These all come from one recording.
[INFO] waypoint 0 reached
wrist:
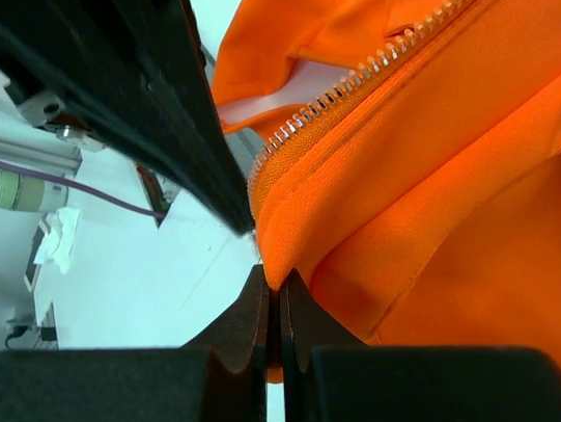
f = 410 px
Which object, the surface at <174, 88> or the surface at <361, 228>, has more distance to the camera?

the surface at <361, 228>

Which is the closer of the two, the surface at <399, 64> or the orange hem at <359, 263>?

the surface at <399, 64>

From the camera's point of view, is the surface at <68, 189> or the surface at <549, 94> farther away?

the surface at <68, 189>

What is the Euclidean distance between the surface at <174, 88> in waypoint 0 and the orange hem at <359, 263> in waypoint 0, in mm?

88 millimeters

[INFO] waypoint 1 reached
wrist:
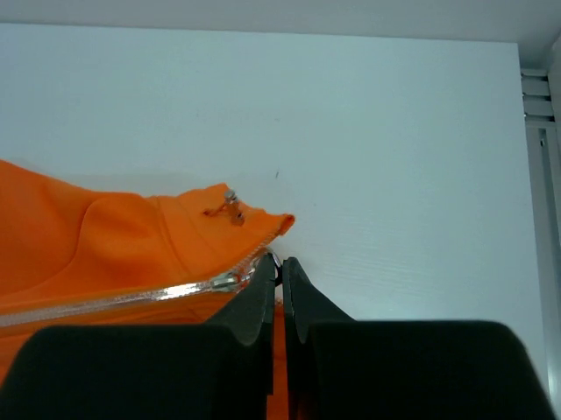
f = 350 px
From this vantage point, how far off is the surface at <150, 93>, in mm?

453 millimeters

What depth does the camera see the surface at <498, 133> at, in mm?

385 millimeters

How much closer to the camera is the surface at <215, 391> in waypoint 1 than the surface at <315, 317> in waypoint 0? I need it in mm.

62 millimeters

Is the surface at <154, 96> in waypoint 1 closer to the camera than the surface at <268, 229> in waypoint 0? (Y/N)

N

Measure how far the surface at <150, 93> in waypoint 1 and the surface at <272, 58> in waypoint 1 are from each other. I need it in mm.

168 millimeters

